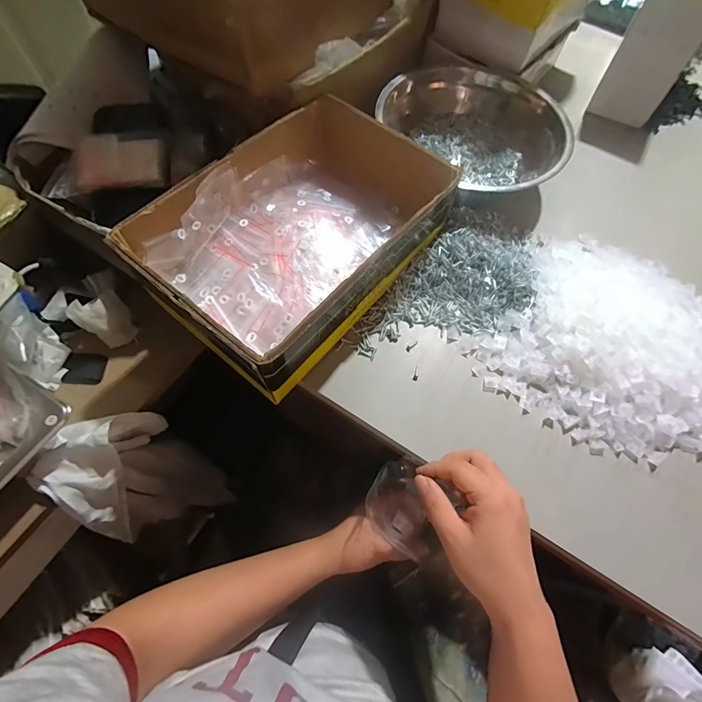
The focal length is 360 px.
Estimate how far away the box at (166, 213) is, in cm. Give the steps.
Edges: (383, 125), (188, 332)
Physical size ≈ 30.9 cm
Size in the image = √((383 − 188)² + (332 − 125)²) = 284 px
Distance = focal length × physical size ÷ size in the image = 360 × 30.9 ÷ 284 = 39.2 cm
